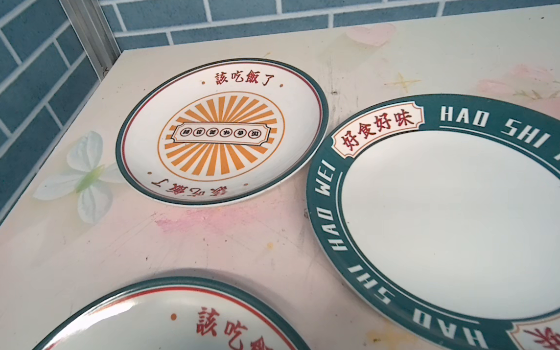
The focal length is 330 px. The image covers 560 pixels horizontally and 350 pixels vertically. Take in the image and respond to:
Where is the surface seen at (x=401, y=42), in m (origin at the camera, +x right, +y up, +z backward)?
(0.122, 0.127, -0.353)

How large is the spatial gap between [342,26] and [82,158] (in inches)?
12.23

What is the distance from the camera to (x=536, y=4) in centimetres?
38.9

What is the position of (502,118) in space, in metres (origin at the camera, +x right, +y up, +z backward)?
(0.153, 0.037, -0.247)

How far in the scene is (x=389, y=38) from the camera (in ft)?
1.184

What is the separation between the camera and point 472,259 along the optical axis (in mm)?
194

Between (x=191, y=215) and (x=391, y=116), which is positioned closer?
(x=191, y=215)

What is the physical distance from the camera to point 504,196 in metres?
0.218

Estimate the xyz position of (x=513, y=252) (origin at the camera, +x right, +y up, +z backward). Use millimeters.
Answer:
(126, -40, -194)

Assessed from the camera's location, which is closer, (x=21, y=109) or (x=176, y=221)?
(x=176, y=221)

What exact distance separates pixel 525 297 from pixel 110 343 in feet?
0.719

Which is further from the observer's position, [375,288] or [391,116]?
[391,116]

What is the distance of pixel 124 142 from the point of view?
276 mm

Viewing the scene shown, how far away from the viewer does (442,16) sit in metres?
0.404

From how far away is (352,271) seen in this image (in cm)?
18.4

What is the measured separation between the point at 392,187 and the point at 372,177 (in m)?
0.015

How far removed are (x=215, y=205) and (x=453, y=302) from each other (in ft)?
0.468

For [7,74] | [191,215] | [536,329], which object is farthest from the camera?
[7,74]

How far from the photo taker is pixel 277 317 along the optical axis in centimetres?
16.8

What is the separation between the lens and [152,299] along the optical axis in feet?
0.604

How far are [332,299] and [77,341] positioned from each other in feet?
0.478

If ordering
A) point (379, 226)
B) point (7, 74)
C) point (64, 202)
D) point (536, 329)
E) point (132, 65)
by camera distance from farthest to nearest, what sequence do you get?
point (132, 65) → point (7, 74) → point (64, 202) → point (379, 226) → point (536, 329)

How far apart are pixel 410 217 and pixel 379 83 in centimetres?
14.1
